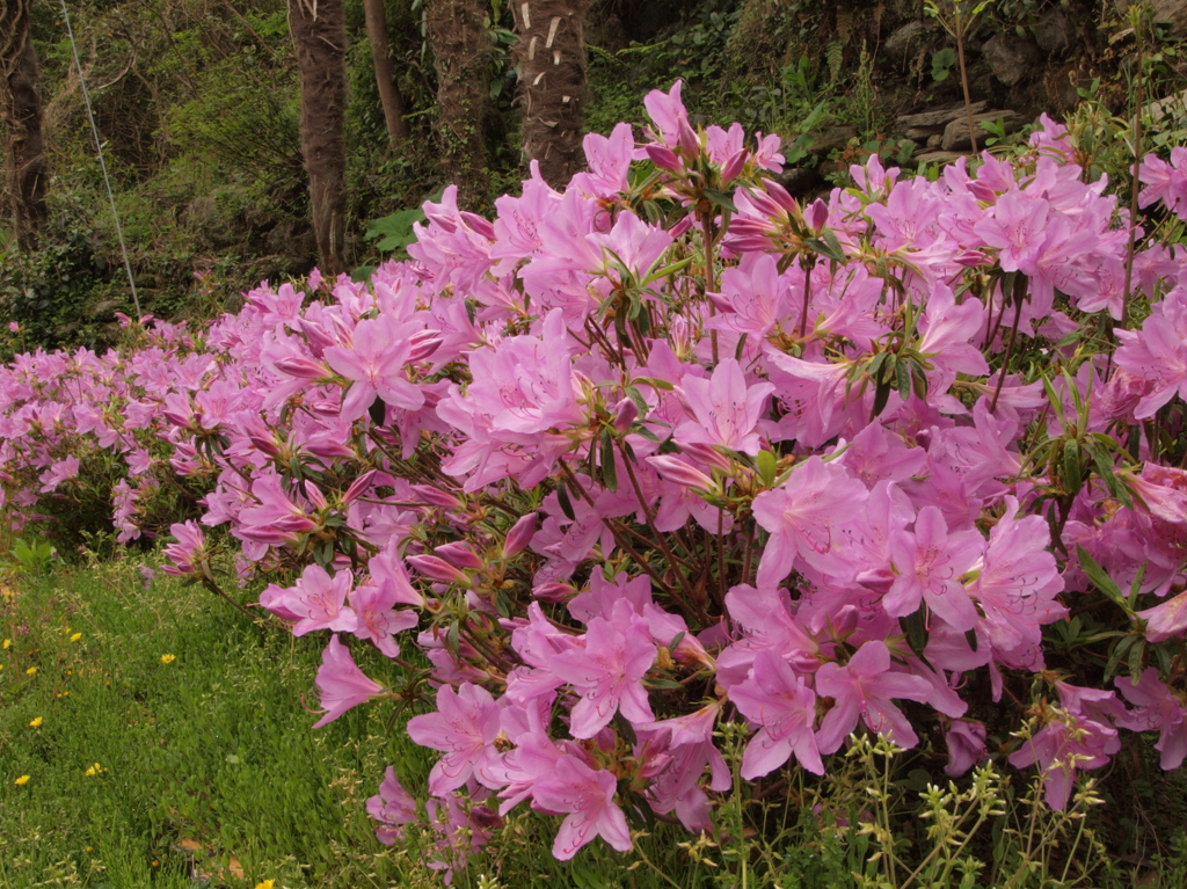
Let me know the depth of the pink azalea flower at (607, 672). -> Roughly 60.9cm
Need to know how long the pink azalea flower at (607, 672) is before moving on. -> Roughly 6.3cm
